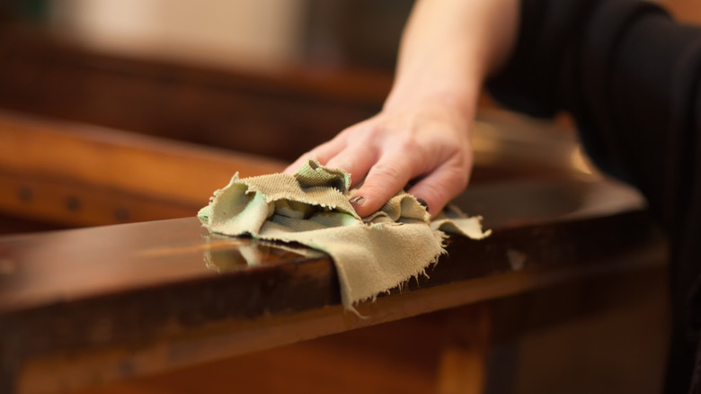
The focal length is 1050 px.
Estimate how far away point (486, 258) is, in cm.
82.9
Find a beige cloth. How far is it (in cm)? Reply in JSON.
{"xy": [335, 228], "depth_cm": 69.8}
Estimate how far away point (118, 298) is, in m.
0.581
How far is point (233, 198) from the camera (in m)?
0.718
